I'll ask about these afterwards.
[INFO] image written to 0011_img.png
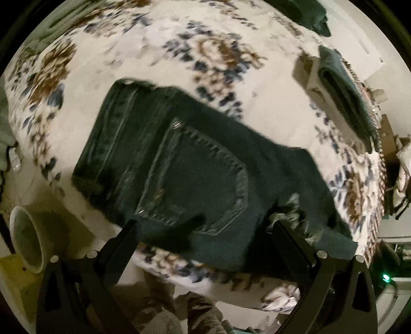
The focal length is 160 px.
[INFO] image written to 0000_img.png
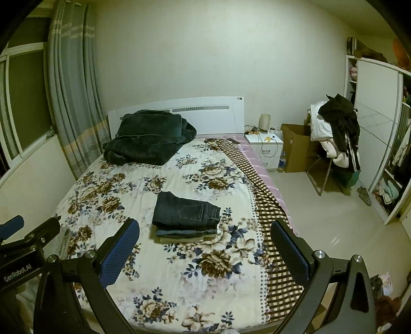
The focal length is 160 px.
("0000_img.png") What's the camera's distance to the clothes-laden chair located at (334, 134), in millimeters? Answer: Approx. 1190 mm
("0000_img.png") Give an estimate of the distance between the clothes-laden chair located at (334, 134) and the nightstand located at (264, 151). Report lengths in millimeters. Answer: Approx. 862 mm
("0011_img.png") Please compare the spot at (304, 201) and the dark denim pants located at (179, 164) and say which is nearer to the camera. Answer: The dark denim pants located at (179, 164)
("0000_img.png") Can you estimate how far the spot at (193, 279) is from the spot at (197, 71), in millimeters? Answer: Approx. 1870 mm
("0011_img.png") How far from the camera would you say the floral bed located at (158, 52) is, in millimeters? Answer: Approx. 176 mm
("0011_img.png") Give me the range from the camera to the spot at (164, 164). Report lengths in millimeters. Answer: Approx. 165 mm
